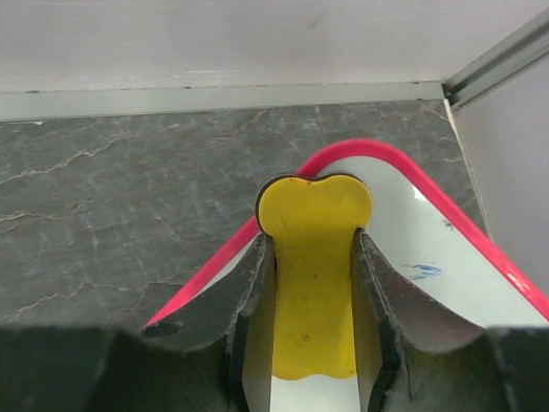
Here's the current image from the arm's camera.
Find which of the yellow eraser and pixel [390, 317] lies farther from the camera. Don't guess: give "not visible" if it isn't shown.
The yellow eraser
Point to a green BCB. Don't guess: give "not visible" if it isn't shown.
not visible
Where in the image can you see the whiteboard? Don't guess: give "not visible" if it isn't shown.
[449, 275]
